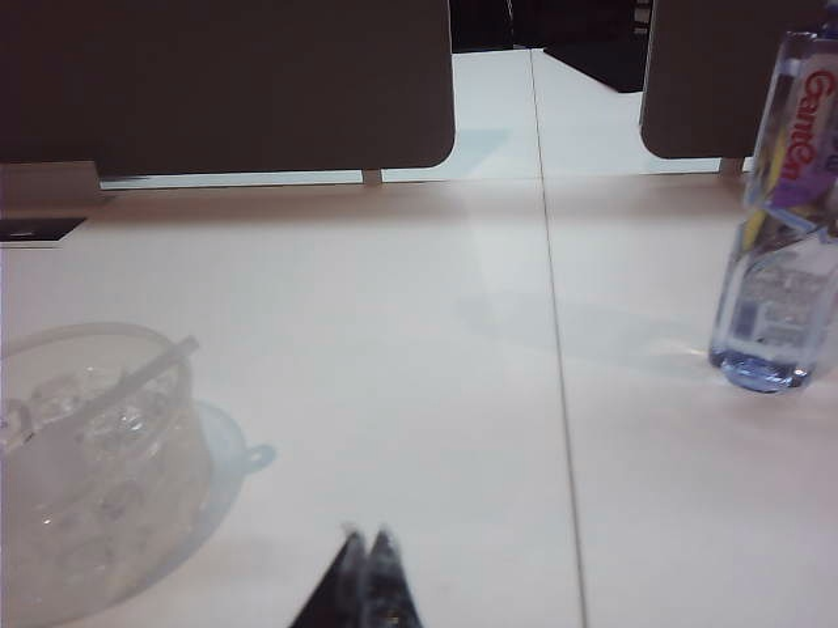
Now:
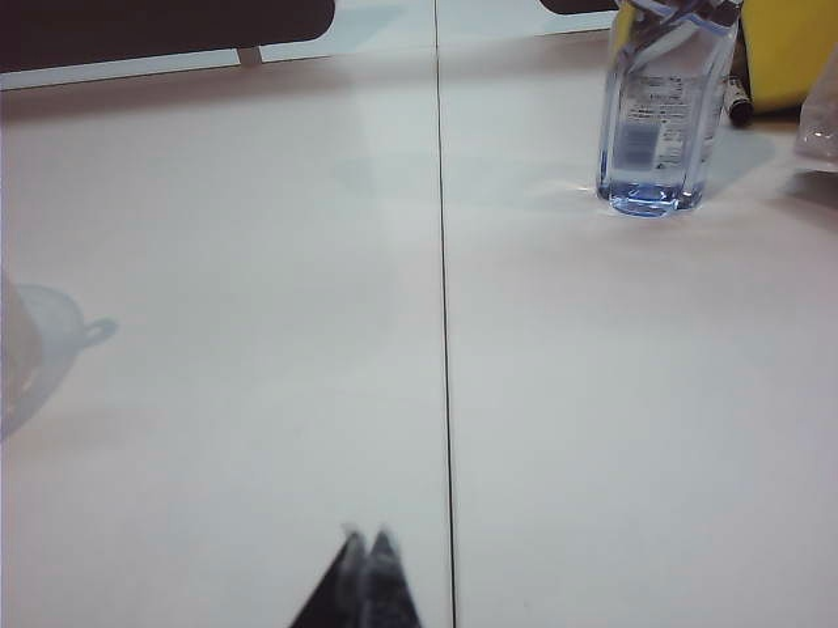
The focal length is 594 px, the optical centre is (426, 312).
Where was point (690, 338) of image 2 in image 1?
[810, 533]
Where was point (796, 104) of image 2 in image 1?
out of view
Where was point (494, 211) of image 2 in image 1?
[610, 367]
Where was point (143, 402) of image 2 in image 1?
[304, 536]
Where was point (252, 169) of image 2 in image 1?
[382, 297]
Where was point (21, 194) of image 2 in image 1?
[181, 303]
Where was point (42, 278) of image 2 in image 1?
[206, 394]
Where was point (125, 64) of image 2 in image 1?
[262, 175]
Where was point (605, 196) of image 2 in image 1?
[717, 364]
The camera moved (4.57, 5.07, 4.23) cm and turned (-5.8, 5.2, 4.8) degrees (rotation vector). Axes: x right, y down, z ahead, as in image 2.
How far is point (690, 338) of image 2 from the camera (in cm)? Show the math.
In image 1: (810, 533)
Lens distortion: small
With the camera's turn undone = (810, 533) rotated by (5.8, -5.2, -4.8) degrees = (741, 430)
Disparity in y = 430 − 338 = 92 px
Pixels from centre = 430 − 312 = 118 px
Depth = (focal length × move down − pixels from centre × move ahead) ÷ disparity = (594 × 5.07 − 118 × 4.23) ÷ 92 = (3011.58 − 499.14) ÷ 92 = 2512.44 ÷ 92 = 27.3 cm
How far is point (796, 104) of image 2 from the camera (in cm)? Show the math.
In image 1: out of view, so can't triangulate
Estimated depth ≈ 42.7 cm
